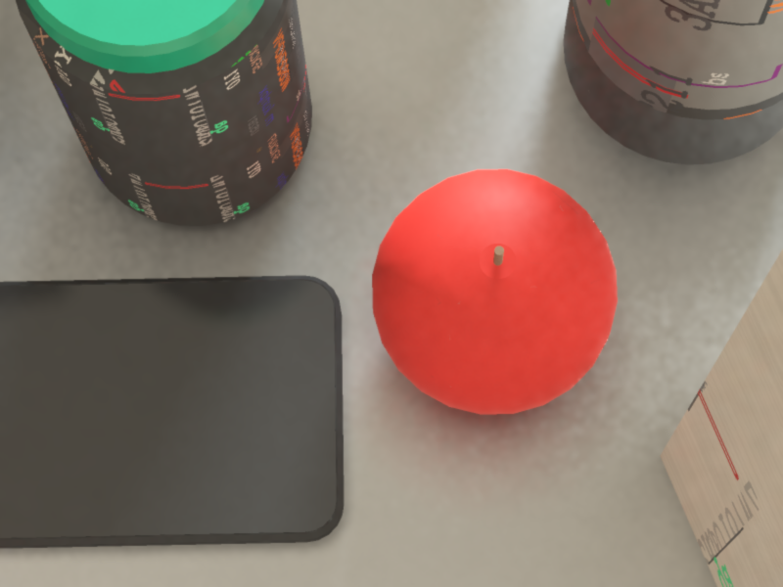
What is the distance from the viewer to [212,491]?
0.600m

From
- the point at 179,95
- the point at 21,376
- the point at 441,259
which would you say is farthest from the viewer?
the point at 21,376

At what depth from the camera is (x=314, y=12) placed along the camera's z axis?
646mm

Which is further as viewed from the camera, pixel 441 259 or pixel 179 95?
pixel 441 259

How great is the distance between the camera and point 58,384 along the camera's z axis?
609 mm

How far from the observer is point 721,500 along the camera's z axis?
0.547 m

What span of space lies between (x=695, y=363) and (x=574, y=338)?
2.55 inches

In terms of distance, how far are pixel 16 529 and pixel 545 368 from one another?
158 mm

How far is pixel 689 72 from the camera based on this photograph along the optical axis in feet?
1.843

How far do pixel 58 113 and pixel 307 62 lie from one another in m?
0.077

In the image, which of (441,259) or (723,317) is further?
(723,317)

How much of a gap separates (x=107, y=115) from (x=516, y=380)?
0.129 m

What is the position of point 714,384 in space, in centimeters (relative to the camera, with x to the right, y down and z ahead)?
(7.7, 2.2, 50.3)

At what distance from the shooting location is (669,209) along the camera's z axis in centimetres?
62.9

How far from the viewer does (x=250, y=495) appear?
600 mm

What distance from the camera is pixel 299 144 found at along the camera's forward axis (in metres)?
0.616

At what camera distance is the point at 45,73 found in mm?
642

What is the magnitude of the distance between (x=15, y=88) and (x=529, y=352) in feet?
0.615

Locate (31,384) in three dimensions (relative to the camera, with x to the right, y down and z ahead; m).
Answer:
(-0.103, 0.026, 0.609)

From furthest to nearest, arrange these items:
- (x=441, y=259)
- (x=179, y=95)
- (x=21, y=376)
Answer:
(x=21, y=376) > (x=441, y=259) > (x=179, y=95)

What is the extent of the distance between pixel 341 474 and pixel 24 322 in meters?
0.102

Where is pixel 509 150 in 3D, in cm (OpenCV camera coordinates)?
(3.5, -4.3, 63.4)
